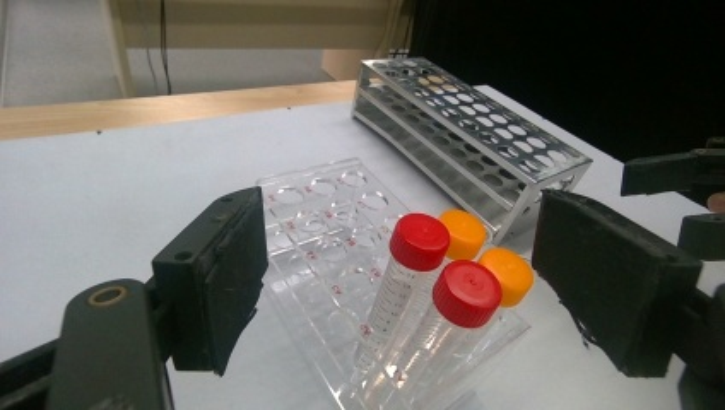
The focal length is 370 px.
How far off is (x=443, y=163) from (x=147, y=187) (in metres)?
0.272

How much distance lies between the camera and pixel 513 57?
1283mm

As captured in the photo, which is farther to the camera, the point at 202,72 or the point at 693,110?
the point at 202,72

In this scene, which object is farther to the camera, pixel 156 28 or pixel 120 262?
pixel 156 28

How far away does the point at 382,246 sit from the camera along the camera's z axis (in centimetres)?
20.9

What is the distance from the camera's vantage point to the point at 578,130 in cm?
113.5

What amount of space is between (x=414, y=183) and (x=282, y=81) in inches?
78.30

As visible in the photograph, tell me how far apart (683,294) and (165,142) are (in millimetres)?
390

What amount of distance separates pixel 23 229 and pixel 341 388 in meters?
0.238

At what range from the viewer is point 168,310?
63mm

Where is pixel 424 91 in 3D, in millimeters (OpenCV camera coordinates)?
(66, -120, 392)

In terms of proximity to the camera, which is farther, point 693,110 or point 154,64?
point 154,64

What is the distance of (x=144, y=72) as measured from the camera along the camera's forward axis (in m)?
1.500

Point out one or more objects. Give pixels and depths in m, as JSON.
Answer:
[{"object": "metal rack", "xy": [469, 139], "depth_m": 0.331}, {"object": "red-capped tubes", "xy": [419, 240], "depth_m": 0.131}]

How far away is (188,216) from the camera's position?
289 mm

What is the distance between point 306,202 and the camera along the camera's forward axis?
22.4 cm

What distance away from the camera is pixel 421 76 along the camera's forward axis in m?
0.424

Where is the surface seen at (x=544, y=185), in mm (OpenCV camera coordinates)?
(150, -16, 306)
